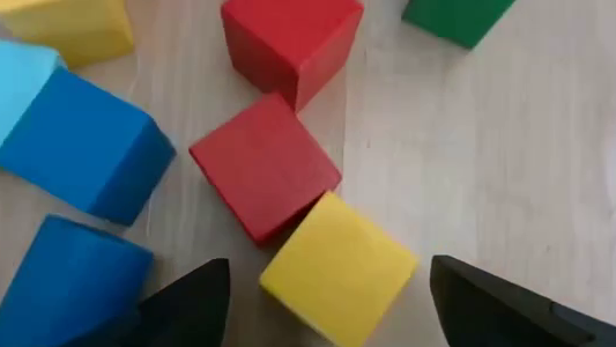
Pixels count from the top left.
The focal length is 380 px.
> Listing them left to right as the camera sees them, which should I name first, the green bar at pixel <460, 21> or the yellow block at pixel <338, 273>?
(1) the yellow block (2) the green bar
1
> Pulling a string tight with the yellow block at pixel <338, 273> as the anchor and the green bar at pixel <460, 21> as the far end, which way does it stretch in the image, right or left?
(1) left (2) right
2
